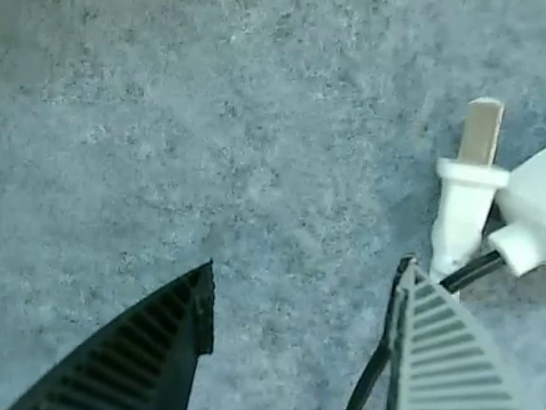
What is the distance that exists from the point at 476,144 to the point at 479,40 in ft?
0.108

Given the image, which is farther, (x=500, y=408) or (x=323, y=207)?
(x=323, y=207)

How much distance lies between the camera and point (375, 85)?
17.6 centimetres

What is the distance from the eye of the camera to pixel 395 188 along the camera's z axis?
0.173m

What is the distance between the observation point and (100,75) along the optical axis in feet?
0.624

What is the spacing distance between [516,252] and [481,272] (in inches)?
0.41

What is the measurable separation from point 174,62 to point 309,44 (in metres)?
0.045

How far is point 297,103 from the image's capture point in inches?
7.08

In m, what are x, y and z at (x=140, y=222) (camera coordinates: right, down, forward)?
(-0.044, 0.006, 0.185)

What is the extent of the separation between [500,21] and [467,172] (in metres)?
0.047

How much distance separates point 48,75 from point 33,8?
0.025 metres

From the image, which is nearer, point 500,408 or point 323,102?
point 500,408

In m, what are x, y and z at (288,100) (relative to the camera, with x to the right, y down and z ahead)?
(0.005, -0.033, 0.180)

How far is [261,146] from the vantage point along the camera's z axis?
0.593 ft

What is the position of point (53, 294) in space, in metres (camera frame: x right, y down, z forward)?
(-0.075, 0.030, 0.189)

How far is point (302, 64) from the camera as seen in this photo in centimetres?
18.0

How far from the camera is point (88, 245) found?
18.8 centimetres

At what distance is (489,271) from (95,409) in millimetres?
114

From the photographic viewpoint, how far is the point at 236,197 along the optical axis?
0.181 meters

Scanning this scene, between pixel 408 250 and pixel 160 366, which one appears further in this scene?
pixel 408 250

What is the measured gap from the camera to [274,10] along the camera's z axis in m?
0.183
